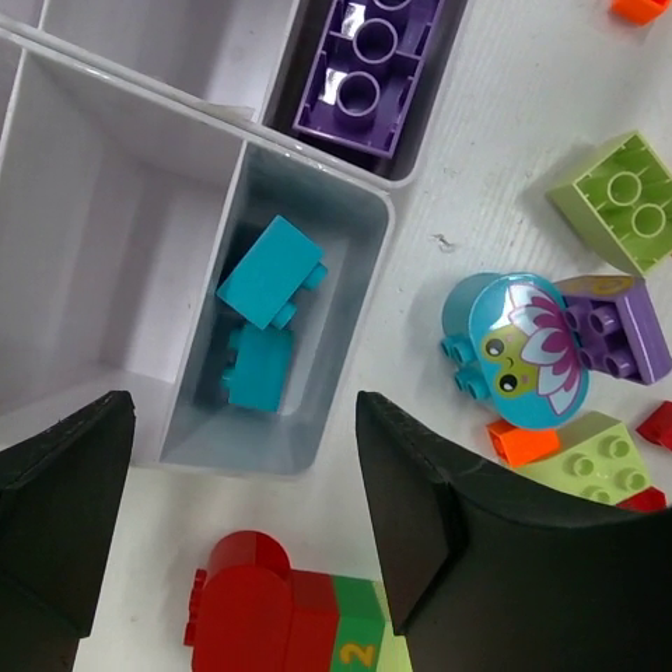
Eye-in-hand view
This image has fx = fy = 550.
At its longest, the teal lego at pixel 280,265 measures roughly 3.1 cm.
In the comparison between the lime green brick at pixel 623,202 and the purple brick at pixel 371,55, the closer to the camera is the purple brick.
Out of the organiser at pixel 28,223 and the teal lego at pixel 280,265, closest to the camera is the organiser.
A gripper closing on the teal lego at pixel 280,265 needs an opening of about 1.9 cm.
